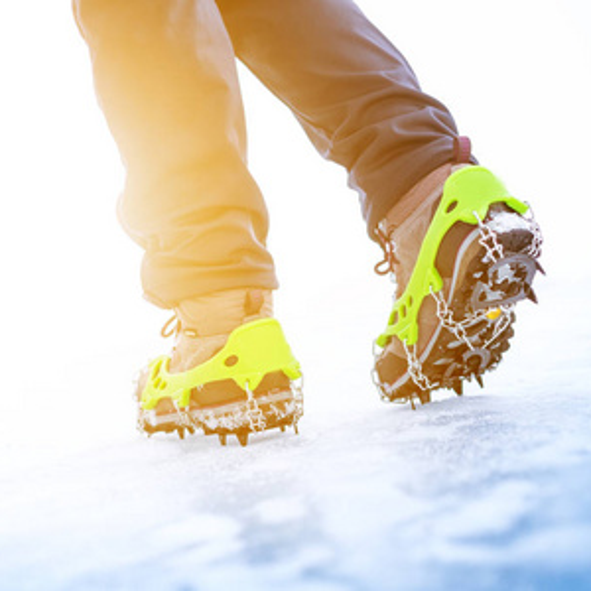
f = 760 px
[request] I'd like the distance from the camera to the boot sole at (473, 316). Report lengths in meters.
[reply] 0.742 m
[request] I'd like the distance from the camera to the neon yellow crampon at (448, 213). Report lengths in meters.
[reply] 0.750 m
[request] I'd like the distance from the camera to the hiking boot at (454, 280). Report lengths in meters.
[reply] 0.735 m
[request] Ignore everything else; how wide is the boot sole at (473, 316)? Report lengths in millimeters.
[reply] 89 mm
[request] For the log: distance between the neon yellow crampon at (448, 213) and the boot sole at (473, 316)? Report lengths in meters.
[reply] 0.104 m
